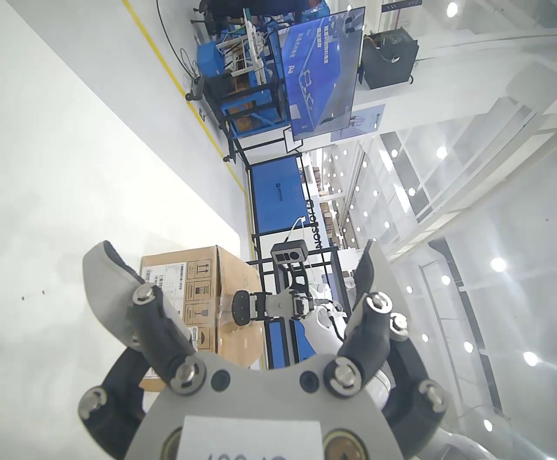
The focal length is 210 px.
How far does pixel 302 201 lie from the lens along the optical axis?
375.5 cm

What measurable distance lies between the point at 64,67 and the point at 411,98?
171.99 inches

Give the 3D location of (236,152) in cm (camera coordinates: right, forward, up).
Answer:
(-49.4, 341.1, 133.8)

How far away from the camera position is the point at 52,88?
10.79 inches

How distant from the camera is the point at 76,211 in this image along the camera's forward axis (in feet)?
0.978

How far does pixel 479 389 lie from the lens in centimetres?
321.0

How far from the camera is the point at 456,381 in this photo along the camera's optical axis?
365.1 centimetres

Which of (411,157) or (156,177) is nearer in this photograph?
(156,177)

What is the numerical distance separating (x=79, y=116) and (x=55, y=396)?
0.404m

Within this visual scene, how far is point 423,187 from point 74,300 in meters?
5.361

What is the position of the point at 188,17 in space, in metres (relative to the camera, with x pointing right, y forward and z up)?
(-1.012, 2.503, 2.804)

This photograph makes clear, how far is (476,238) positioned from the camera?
141.16 inches

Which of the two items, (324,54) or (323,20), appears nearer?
(323,20)

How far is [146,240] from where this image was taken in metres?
0.434

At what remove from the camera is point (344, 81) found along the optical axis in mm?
2391

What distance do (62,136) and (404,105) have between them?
441.7 cm

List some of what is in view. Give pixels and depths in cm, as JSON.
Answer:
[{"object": "printed label", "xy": [173, 279], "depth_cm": 37.5}]

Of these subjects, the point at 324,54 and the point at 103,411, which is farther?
the point at 324,54
